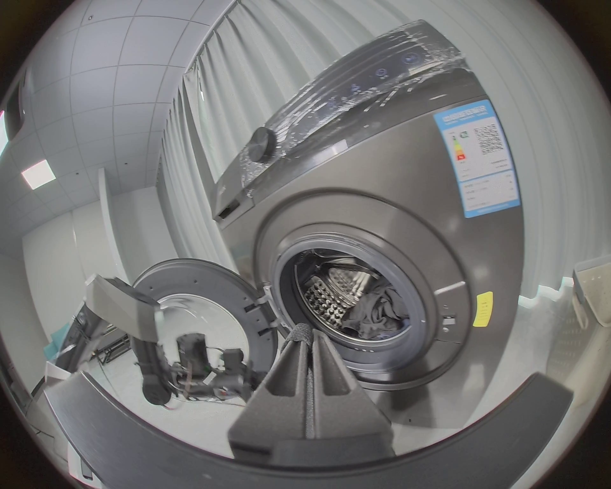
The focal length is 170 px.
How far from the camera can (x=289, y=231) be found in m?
0.302

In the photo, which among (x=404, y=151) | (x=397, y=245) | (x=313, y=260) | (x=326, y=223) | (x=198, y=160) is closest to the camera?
(x=404, y=151)

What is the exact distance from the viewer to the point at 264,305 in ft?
1.345

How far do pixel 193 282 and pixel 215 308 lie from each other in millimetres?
82

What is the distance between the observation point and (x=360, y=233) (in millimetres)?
220

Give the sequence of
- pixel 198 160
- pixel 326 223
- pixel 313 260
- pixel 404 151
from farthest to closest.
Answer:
1. pixel 198 160
2. pixel 313 260
3. pixel 326 223
4. pixel 404 151

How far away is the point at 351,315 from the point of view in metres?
0.487

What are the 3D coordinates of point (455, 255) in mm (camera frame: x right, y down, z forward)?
(168, 14, 147)

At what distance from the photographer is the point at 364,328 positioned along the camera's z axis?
390 mm

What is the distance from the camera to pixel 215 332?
1.144ft

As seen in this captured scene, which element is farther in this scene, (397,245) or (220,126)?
(220,126)

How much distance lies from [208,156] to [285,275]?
4.944ft

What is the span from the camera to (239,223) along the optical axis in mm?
373

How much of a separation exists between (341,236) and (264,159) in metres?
0.172

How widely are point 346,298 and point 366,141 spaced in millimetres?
584

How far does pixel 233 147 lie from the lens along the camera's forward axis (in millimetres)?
1084

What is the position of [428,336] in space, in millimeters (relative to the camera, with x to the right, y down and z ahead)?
(183, 138, 193)

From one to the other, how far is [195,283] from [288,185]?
1.012ft

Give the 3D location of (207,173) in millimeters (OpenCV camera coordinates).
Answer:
(-910, -647, 1323)

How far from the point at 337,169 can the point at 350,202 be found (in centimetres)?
4.5

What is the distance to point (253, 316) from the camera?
0.382 metres

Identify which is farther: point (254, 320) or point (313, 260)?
point (313, 260)

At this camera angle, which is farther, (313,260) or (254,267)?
(313,260)
